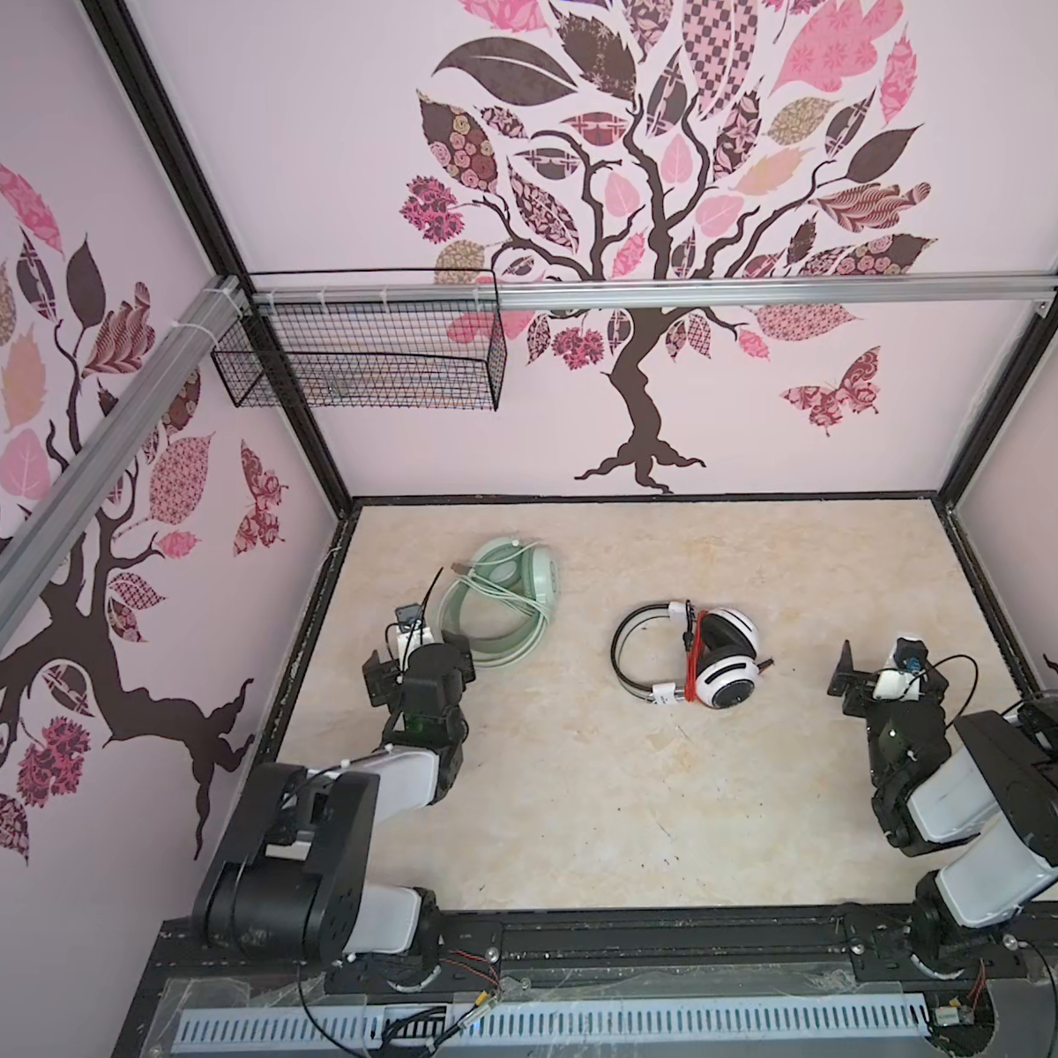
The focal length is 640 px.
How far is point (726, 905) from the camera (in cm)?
79.3
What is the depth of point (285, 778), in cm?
48.1
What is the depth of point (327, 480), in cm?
118.6
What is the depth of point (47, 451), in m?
0.627
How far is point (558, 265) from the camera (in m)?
0.923
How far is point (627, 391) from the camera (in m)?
1.114
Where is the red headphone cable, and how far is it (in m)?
(696, 635), 0.952 m
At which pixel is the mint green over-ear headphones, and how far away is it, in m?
(501, 606), 1.064 m
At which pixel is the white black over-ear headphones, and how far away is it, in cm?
(726, 663), 89.9 cm
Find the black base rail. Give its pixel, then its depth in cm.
(223, 956), 76.8 cm
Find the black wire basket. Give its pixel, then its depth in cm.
(430, 339), 95.9 cm
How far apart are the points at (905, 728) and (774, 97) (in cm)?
75.4
